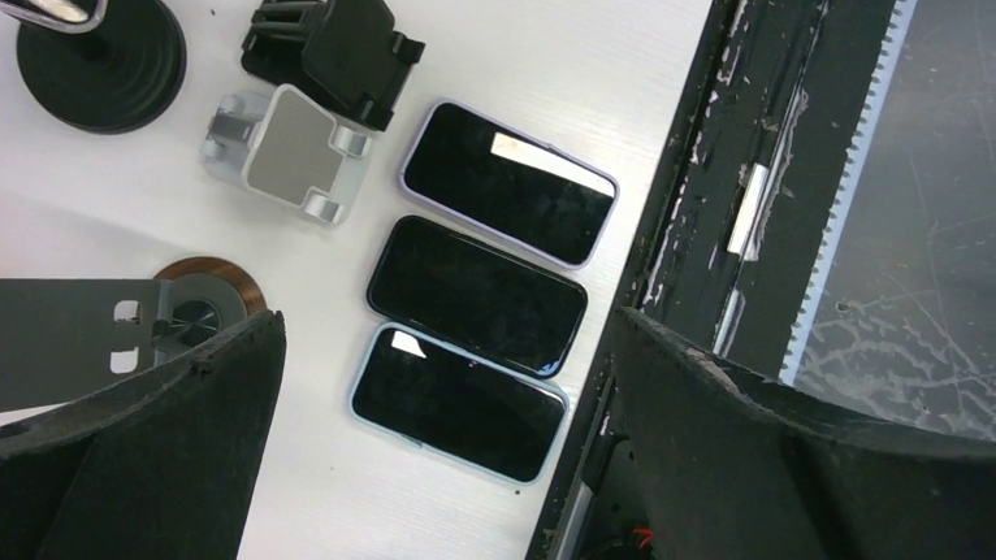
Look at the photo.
Which way is the black phone stand located at (102, 73) from the gripper, left or right?
Left
Does the lavender-edged phone located at (484, 173) lie left or right of the jaws?
Right
How deep is the black phone stand located at (102, 73) relative to the fingertips, in the gripper's pointing direction?
0.266 m
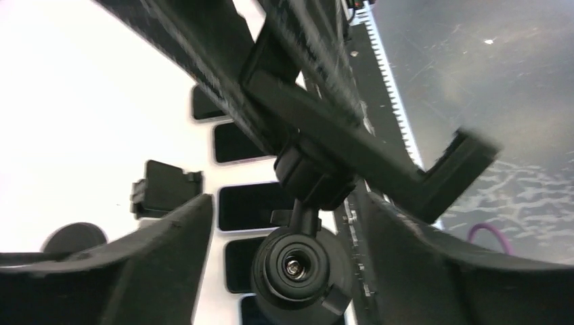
Which way is the phone located at (248, 202) from the gripper, left or right?
Left
How deep is the phone located at (248, 202) relative to the fingertips, in the gripper's pointing direction?
0.162 m
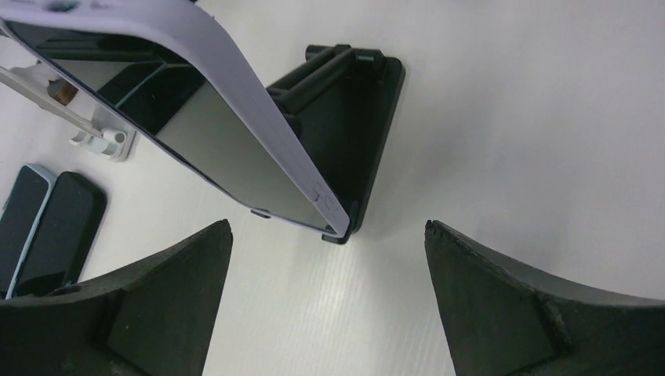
How deep is the black phone stand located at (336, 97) relative to the fingertips, in the gripper's pointing direction?
0.107 m
